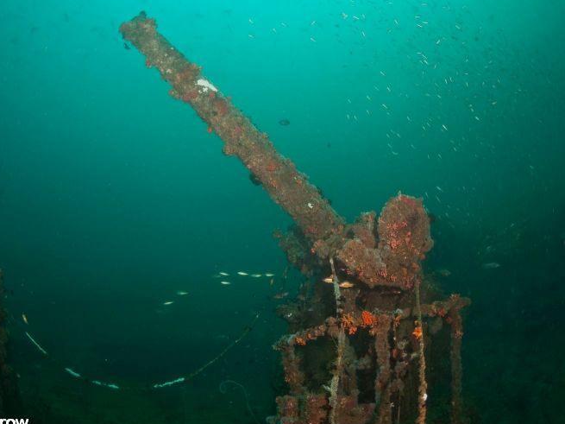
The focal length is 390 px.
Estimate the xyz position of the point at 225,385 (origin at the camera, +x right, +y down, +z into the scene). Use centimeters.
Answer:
(-204, 616, 1362)

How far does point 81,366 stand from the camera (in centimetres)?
1369

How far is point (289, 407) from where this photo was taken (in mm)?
4203

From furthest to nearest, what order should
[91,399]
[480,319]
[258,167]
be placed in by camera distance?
[480,319], [91,399], [258,167]

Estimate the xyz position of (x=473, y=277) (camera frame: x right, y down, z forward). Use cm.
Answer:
(769, 264, 1602)

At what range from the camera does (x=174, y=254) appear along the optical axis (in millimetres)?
55297

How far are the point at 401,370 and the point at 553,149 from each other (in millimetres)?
76032

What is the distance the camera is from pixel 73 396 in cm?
1004

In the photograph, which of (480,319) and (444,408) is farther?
(480,319)

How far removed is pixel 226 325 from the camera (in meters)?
19.6

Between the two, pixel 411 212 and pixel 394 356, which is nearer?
pixel 394 356

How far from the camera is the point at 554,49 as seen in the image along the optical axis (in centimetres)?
7425

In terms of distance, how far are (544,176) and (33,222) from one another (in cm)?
7972

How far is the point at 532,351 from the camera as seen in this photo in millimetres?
11138

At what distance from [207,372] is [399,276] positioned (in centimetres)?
1186

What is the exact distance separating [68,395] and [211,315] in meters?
11.6

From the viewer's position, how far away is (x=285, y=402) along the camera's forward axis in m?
4.23

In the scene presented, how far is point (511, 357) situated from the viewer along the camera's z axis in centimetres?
1114

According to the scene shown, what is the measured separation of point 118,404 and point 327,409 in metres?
8.31

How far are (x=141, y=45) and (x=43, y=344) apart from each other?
47.9ft

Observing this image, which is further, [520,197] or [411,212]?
[520,197]

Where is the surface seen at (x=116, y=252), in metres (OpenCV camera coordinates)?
(-23.12, 5.64, 52.81)

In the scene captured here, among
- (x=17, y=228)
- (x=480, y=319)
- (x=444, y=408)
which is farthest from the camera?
(x=17, y=228)
